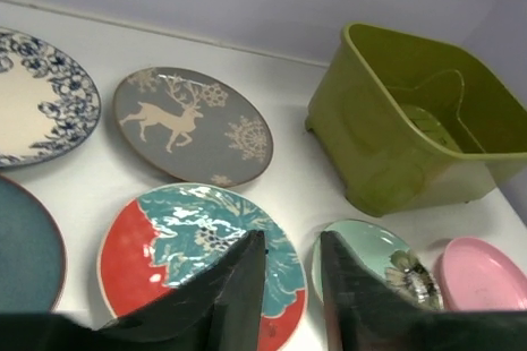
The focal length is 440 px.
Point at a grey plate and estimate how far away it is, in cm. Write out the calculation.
Location: (185, 120)
Endpoints: (117, 89), (268, 164)
Apparent span = sqrt((268 - 117)^2 + (164 - 89)^2) = 169 px
Real span ≈ 20.9 cm
Distance = focal length * real span / apparent span = 440 * 20.9 / 169 = 54.4 cm
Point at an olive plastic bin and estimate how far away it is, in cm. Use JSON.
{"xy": [472, 133], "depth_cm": 86.1}
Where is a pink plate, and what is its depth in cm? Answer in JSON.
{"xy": [479, 279], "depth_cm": 67.7}
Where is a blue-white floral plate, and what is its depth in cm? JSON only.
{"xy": [22, 103], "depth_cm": 47.8}
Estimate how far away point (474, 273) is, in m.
0.68
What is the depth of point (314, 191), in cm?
63.1
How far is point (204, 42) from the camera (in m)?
0.76
